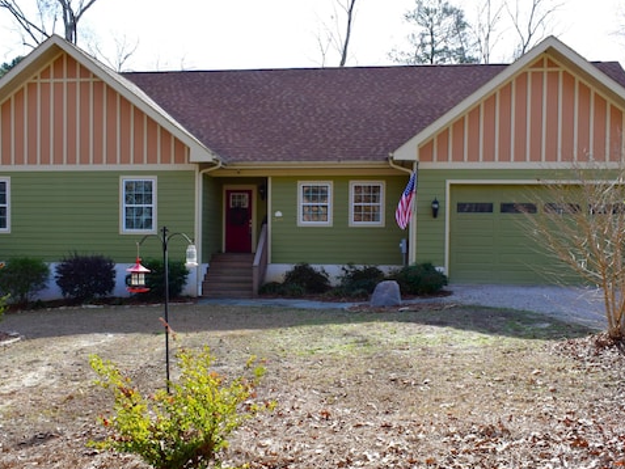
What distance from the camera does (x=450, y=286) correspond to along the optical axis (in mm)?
14362

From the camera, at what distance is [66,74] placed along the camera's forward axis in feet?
49.2

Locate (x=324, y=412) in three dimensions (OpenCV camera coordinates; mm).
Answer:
(111, 1674, 5840)

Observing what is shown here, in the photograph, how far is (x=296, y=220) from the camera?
1582 centimetres

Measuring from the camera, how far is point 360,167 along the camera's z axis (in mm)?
15161

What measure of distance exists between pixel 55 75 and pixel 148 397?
11337mm

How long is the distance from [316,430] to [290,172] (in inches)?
427

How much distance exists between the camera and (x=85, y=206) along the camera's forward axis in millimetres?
15242

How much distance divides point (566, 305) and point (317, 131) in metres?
7.78

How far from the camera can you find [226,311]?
12560 millimetres

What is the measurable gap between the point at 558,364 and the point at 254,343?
4033mm

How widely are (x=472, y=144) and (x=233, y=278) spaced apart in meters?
6.60

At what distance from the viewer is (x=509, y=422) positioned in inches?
212

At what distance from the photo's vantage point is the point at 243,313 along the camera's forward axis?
12105mm

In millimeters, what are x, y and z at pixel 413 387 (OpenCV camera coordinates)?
(1068, 1616, 6568)

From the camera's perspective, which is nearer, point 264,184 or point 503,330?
point 503,330

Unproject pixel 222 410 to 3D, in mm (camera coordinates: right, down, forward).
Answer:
(-577, 1123, 3937)

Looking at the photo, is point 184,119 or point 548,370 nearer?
point 548,370

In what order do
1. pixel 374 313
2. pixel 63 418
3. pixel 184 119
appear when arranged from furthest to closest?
pixel 184 119, pixel 374 313, pixel 63 418

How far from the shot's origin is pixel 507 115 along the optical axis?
14.0 m

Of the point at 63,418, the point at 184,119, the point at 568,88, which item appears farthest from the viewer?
the point at 184,119

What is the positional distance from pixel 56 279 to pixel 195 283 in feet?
10.5

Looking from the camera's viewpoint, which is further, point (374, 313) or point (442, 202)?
point (442, 202)
